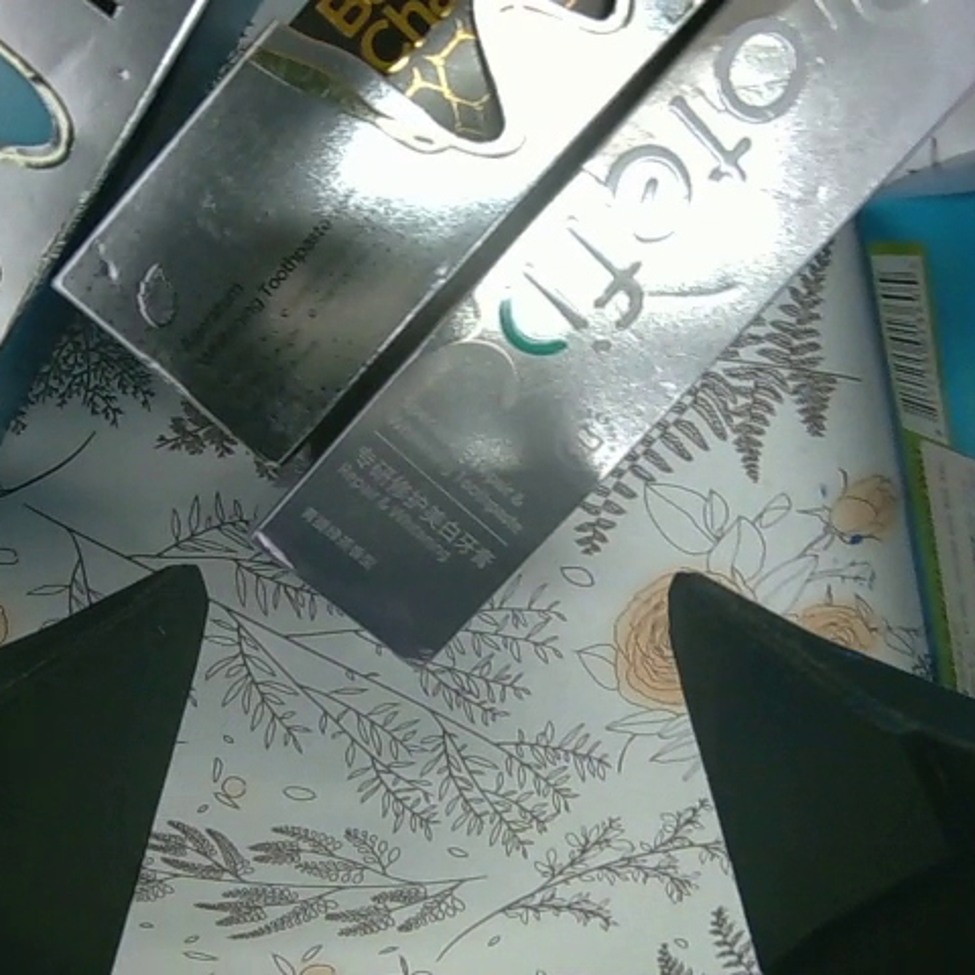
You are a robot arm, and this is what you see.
What side-to-side motion aligns the claw with the shiny silver toothpaste carton at (770, 131), in inches?
=> 2.3 inches to the right
Advance the TCP 1 inch along its approach direction: would it remain short of the shiny silver toothpaste carton at (770, 131)?
=> Yep
